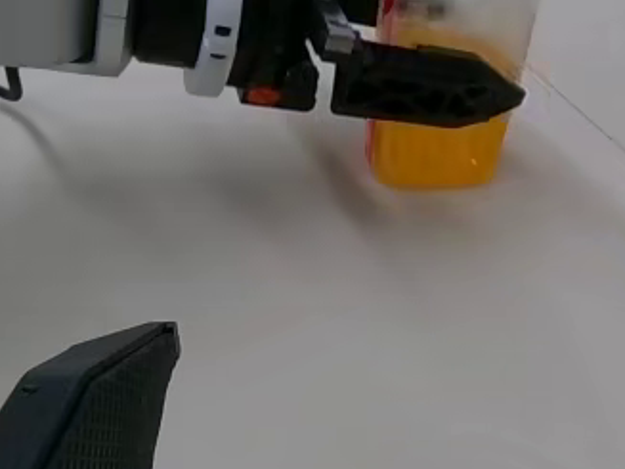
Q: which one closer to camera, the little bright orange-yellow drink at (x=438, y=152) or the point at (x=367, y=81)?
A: The point at (x=367, y=81)
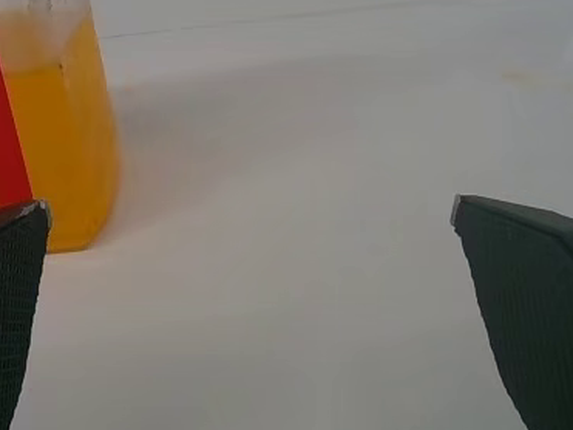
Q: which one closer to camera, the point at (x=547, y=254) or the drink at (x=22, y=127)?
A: The point at (x=547, y=254)
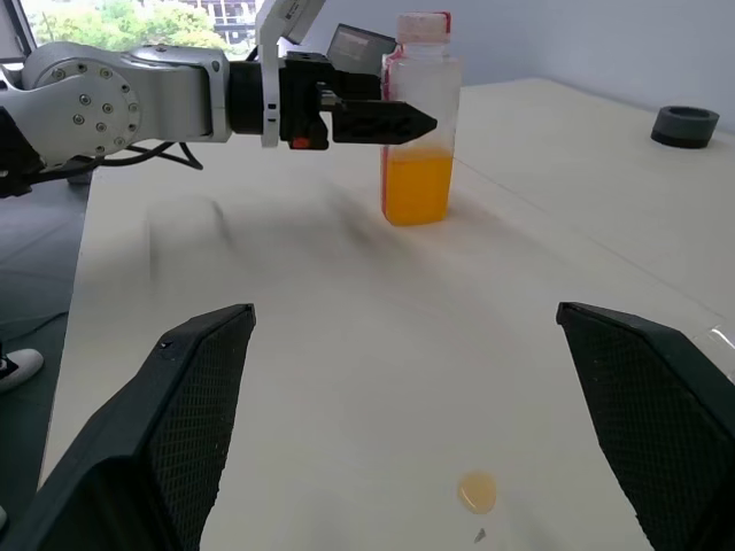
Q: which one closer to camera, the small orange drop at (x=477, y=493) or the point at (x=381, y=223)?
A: The small orange drop at (x=477, y=493)
